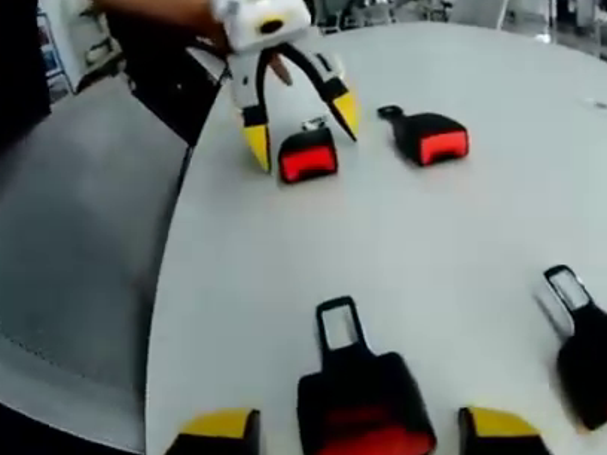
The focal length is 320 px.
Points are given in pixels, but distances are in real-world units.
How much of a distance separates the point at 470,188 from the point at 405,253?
86 millimetres

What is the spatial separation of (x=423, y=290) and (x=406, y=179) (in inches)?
4.44

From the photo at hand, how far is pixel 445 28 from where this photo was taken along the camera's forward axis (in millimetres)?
1051

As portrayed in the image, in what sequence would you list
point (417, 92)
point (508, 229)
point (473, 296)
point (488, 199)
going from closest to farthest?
1. point (473, 296)
2. point (508, 229)
3. point (488, 199)
4. point (417, 92)

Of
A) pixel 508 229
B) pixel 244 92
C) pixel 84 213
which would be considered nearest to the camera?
pixel 508 229

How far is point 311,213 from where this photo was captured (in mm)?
238

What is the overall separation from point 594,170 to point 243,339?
0.322 m

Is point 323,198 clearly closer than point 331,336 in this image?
No

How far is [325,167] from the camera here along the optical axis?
26.3 centimetres

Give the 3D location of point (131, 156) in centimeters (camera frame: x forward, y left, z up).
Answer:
(33.6, 20.9, 9.1)

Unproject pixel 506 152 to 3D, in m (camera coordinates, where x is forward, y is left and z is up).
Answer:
(0.241, -0.182, 0.076)

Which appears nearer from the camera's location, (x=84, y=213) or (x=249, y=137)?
(x=84, y=213)

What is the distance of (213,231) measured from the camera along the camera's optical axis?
0.852ft

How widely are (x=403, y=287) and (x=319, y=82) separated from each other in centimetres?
21.5

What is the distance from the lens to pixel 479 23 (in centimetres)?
112.3

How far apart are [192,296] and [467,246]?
0.183 m

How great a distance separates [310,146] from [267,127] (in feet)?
0.219

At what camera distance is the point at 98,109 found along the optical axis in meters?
0.315

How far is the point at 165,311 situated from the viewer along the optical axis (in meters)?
0.203

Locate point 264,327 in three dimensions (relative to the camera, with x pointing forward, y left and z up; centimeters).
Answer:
(16.9, 2.3, -5.5)

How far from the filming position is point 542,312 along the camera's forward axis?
12.3 cm

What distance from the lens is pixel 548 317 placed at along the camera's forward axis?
0.394 feet

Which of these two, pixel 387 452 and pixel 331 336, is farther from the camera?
pixel 331 336
